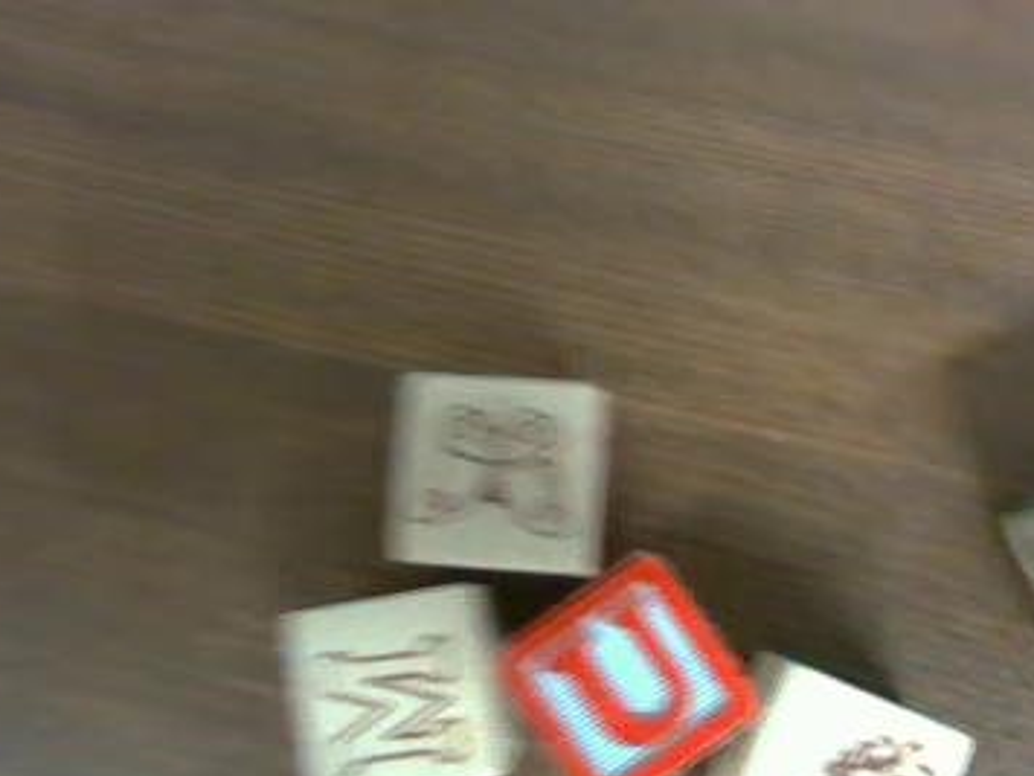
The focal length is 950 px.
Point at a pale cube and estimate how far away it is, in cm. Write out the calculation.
Location: (405, 728)
Edges: (291, 711), (494, 679)
Apparent span = sqrt((494 - 291)^2 + (711 - 679)^2) = 206 px
Actual span ≈ 3.2 cm
Depth = focal length * actual span / apparent span = 950 * 3.2 / 206 = 14.8 cm
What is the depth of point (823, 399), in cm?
17.5
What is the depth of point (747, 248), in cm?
17.8
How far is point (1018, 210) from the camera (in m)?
0.175
